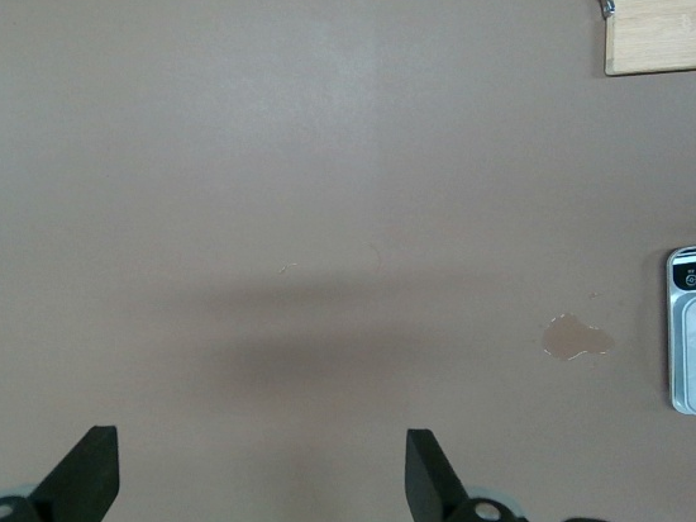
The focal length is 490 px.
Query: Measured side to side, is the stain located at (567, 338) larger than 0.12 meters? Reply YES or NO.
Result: NO
